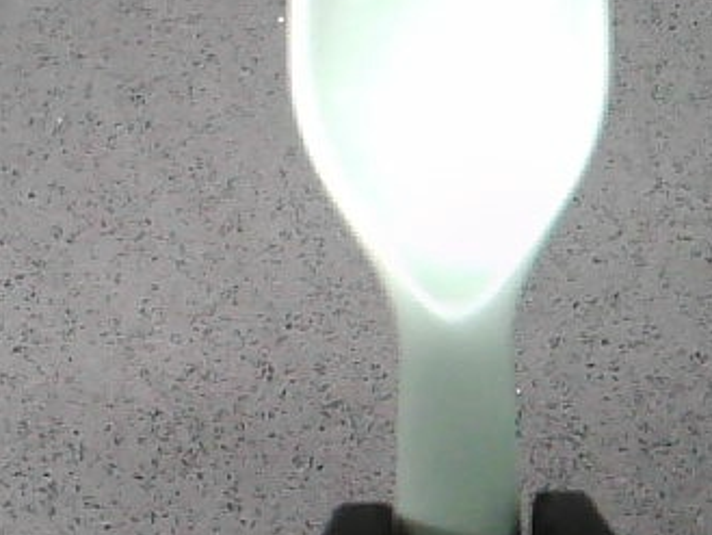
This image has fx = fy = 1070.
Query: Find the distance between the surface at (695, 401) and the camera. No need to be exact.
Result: 388 mm
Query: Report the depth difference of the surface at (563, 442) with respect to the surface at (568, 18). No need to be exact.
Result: 276 mm
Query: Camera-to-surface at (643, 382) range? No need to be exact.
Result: 392 mm
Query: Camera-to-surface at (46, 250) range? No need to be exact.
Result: 435 mm
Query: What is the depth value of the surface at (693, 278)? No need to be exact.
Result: 407 mm
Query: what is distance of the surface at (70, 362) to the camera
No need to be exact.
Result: 416 mm
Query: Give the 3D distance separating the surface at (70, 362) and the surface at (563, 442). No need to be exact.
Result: 188 mm
